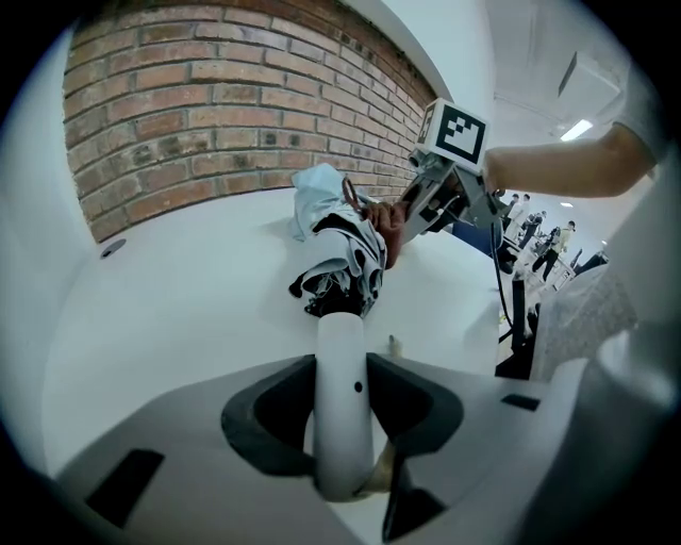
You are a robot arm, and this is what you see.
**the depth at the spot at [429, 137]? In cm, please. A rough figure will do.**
13 centimeters.

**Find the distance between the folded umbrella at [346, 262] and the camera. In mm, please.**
118 millimeters.

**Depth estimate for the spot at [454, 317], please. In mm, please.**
163 millimeters.

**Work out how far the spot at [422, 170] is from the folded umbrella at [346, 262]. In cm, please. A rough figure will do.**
19 centimeters.

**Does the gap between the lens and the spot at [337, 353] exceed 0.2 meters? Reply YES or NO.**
NO.

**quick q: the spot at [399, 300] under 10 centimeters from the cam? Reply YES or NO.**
NO.

